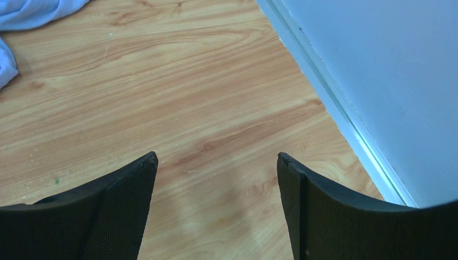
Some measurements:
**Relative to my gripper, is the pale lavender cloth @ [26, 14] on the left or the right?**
left

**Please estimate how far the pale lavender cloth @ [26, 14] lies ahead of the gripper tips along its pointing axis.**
131 millimetres

